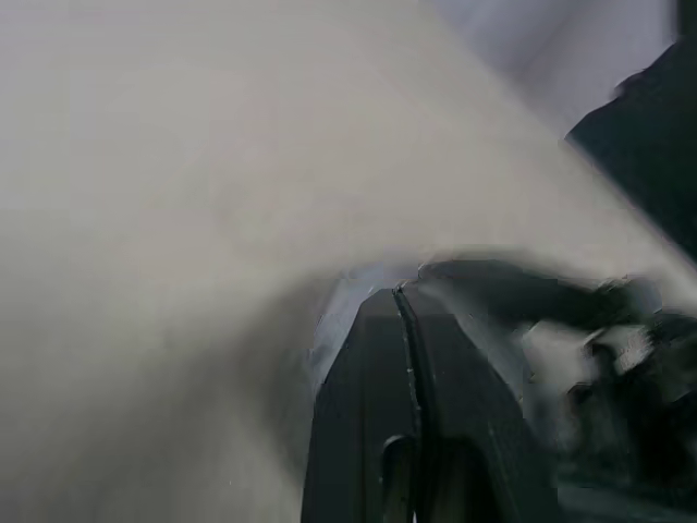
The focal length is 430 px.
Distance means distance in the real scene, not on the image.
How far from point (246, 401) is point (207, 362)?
0.058ft

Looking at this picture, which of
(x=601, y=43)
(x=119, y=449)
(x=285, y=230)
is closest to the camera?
(x=119, y=449)

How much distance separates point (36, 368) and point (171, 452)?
4.2 cm

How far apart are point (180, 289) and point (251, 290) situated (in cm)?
2.5

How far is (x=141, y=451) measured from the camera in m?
0.112

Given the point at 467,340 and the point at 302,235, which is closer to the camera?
the point at 467,340

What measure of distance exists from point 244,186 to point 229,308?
0.069m

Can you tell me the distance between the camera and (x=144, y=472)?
0.359 feet

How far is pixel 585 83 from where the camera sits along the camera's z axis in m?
0.894

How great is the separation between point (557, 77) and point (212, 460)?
3.461 feet

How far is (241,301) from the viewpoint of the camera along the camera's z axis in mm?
156

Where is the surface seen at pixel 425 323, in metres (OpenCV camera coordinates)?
(0.013, 0.010, 0.075)

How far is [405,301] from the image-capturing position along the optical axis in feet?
0.273

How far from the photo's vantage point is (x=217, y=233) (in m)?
0.172

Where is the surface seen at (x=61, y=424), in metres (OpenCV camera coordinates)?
(-0.072, 0.040, 0.107)

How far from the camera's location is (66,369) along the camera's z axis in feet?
0.379

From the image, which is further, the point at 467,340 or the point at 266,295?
the point at 266,295

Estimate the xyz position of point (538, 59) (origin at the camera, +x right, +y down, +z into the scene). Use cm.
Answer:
(42.5, -45.9, 95.4)

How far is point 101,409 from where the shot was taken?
114mm

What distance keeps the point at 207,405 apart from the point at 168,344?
0.90 inches

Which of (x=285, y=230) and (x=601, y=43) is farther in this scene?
(x=601, y=43)

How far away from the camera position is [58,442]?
104 mm

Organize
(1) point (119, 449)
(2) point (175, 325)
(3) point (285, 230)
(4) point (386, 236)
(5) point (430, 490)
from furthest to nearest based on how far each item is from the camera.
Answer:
(4) point (386, 236), (3) point (285, 230), (2) point (175, 325), (1) point (119, 449), (5) point (430, 490)
